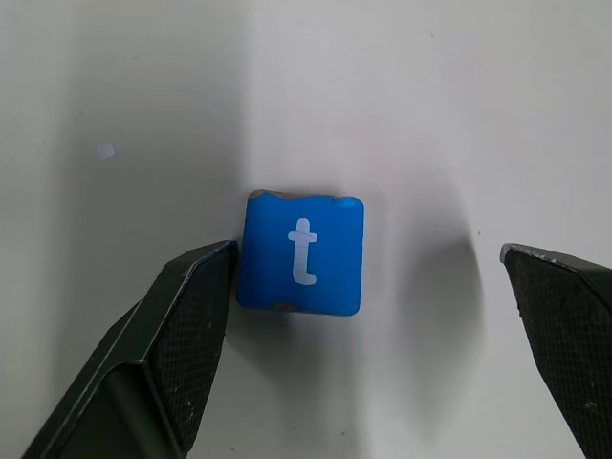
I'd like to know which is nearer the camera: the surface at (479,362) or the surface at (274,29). I'd say the surface at (479,362).
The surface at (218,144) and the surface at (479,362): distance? It comes to 10.0 centimeters.
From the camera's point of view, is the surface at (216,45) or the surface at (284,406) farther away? It's the surface at (216,45).
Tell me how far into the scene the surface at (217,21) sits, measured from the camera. Depth: 12.7 centimeters.
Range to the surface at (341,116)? Somewhere near 12.4 centimeters.
